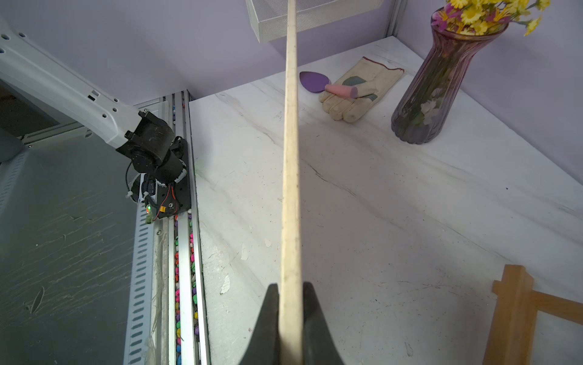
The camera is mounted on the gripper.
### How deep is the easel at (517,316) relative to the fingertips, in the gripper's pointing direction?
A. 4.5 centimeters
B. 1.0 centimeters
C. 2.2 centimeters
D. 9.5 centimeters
D. 9.5 centimeters

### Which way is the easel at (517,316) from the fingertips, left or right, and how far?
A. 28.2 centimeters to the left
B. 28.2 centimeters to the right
B. 28.2 centimeters to the right

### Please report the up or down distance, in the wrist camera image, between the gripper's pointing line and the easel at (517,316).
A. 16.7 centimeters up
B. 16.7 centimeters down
B. 16.7 centimeters down

